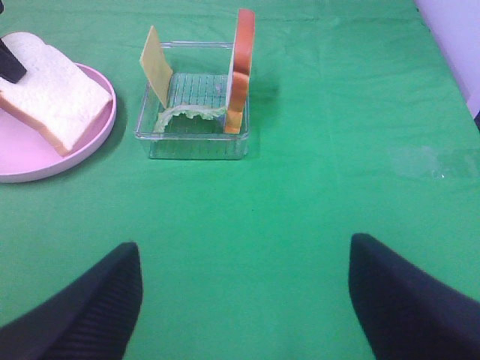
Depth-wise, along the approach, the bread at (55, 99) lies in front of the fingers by 36.3 cm.
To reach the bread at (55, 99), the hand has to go left.
